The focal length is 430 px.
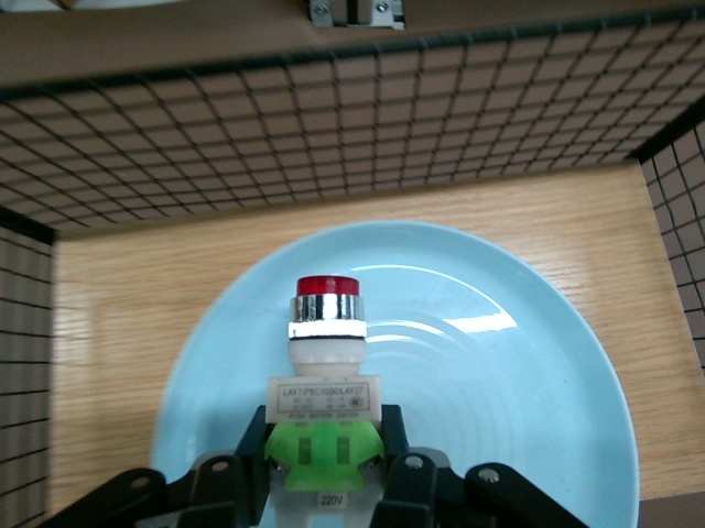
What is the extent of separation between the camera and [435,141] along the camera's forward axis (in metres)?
0.171

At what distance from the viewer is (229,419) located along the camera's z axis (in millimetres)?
179

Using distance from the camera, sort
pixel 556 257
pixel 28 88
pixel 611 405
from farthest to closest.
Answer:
1. pixel 556 257
2. pixel 611 405
3. pixel 28 88

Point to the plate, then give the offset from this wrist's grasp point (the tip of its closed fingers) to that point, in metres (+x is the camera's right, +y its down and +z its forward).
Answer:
[529, 384], offset (0.086, -0.012, 0.021)

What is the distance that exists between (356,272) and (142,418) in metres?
0.113

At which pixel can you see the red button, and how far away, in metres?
(326, 374), 0.143 metres

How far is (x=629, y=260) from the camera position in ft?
0.657

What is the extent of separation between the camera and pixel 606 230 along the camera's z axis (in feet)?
0.667

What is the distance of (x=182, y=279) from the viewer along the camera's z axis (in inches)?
7.80

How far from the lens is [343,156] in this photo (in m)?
0.172

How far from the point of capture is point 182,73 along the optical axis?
0.116 m

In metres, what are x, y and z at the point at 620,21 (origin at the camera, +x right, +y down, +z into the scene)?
(0.075, -0.070, 0.120)

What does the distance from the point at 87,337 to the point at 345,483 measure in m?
0.139

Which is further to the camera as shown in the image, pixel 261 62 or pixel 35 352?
pixel 35 352

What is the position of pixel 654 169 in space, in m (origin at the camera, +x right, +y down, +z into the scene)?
(0.143, -0.047, 0.202)

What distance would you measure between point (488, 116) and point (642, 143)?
0.311 feet

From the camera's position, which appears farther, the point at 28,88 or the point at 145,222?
the point at 145,222

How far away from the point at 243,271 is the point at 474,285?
10.6cm

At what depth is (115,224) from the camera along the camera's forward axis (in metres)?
0.204
